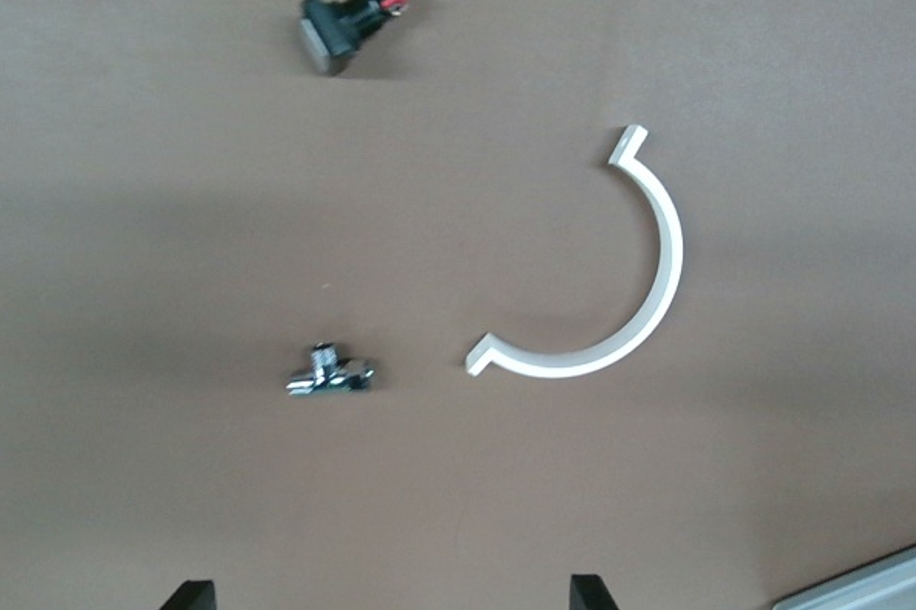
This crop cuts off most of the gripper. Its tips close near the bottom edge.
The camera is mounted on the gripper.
Query: What planar move lines the claw up with the small metal fitting, no forward motion? Answer in a sentence.
Result: Adjust 67 millimetres to the left and 30 millimetres up.
Query: How far forward of the tool tip is the small metal fitting, along the tool axis? Tell me briefly.
Result: 272 millimetres more.
